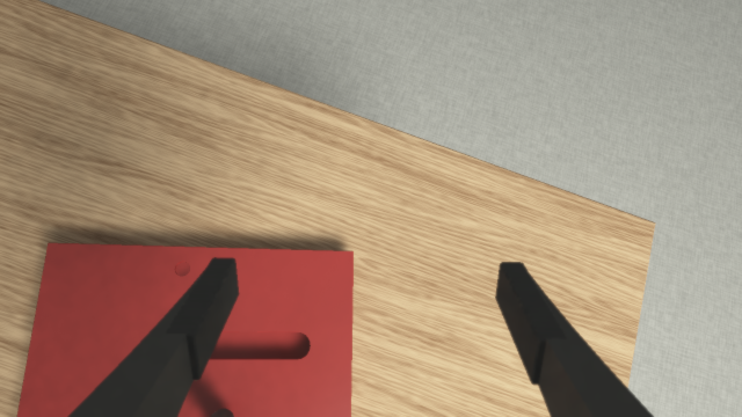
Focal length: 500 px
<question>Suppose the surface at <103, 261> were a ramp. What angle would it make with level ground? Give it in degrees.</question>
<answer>0</answer>
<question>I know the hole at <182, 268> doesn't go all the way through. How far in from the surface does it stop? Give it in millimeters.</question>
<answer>3</answer>
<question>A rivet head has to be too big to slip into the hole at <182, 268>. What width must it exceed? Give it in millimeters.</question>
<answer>11</answer>
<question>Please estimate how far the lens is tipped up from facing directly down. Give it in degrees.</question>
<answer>16</answer>
